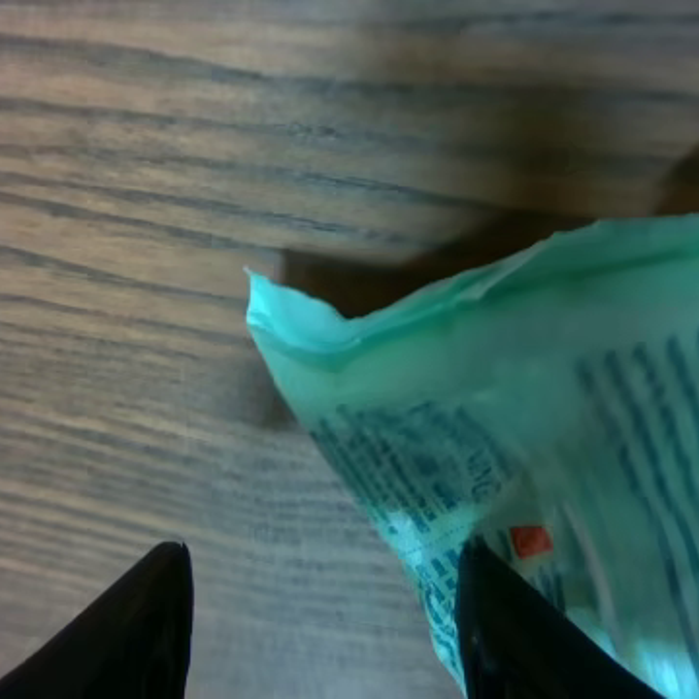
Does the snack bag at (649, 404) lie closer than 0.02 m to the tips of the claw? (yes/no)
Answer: no
